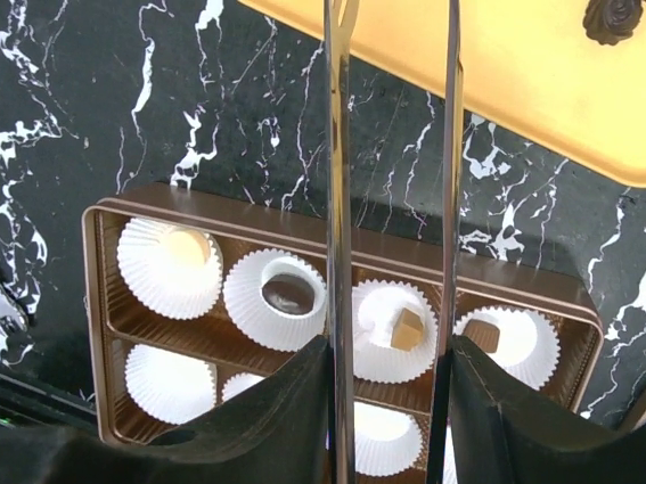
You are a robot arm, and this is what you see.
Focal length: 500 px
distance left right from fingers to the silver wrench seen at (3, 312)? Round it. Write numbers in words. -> thirty-two centimetres to the left
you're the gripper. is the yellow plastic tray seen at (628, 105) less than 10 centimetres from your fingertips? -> no
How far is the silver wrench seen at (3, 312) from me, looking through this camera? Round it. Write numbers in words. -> forty-one centimetres
